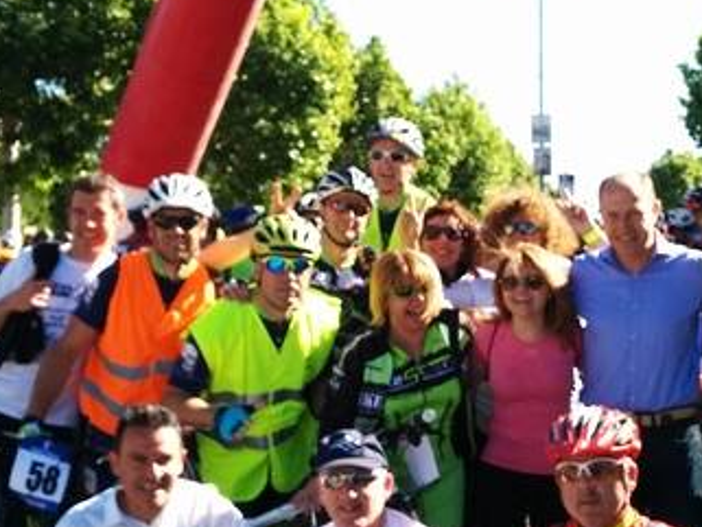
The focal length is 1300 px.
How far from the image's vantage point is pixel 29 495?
15.4ft

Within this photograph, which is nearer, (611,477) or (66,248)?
(611,477)

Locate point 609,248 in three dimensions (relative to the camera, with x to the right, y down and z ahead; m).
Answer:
(1.00, -0.06, 4.99)

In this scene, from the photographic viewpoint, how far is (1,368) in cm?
513

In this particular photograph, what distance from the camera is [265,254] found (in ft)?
15.1

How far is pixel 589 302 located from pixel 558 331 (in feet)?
0.53

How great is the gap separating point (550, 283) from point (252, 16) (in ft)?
25.3

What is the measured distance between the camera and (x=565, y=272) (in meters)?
4.85

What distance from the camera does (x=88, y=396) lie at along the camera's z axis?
4878 mm

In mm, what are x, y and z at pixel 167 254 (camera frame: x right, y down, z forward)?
(-680, -31, 4858)

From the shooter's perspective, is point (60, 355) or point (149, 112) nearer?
point (60, 355)

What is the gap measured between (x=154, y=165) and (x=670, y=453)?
7.47 meters

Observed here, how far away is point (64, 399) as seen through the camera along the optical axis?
496 centimetres

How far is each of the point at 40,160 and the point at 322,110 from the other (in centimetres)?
624

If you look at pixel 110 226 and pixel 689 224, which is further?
pixel 689 224

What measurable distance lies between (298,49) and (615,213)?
75.4ft

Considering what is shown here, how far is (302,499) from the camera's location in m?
4.39

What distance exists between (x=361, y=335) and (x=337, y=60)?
2478 centimetres

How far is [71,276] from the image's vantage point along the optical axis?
5289 millimetres

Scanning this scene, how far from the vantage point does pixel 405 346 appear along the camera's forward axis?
474 centimetres

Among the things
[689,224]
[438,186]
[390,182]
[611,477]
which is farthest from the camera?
[438,186]

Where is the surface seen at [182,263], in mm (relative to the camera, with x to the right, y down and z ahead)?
(-628, 2, 4893)

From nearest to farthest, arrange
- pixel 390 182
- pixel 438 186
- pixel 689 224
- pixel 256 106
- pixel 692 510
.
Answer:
pixel 692 510 → pixel 390 182 → pixel 689 224 → pixel 256 106 → pixel 438 186
